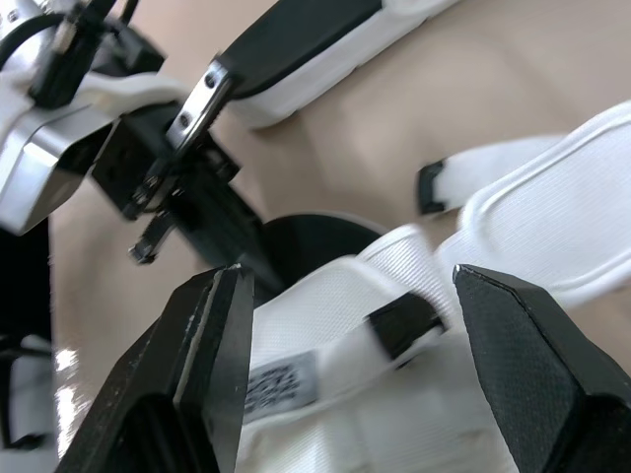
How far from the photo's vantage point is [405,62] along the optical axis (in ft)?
0.744

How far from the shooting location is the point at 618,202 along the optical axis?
4.21 inches

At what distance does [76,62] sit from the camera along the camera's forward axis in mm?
118

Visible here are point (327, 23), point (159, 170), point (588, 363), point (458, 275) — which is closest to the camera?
point (588, 363)

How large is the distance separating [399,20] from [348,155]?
0.300 feet

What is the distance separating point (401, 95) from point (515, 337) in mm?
175

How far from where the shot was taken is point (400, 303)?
108 mm

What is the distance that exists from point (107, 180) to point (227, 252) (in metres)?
0.061

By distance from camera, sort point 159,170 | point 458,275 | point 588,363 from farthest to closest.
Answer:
point 159,170, point 458,275, point 588,363

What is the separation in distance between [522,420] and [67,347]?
10.52 inches

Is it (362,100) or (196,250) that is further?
(362,100)

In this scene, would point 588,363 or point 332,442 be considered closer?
point 588,363

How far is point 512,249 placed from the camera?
0.117m

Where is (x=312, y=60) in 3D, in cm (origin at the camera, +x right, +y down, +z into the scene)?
(-0.3, -10.6, 22.7)

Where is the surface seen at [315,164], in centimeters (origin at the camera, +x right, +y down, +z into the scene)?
(-0.1, -4.4, 22.3)

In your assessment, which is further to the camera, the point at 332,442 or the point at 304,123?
the point at 304,123

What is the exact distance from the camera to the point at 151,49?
0.186 m

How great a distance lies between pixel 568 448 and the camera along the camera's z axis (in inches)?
2.38

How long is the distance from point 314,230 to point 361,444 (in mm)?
97

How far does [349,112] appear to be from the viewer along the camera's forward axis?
0.229 metres

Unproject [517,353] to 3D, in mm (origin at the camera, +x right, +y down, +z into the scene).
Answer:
(39, 22, 74)

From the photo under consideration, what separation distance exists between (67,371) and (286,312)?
0.598 feet

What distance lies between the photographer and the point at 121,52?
7.13 inches
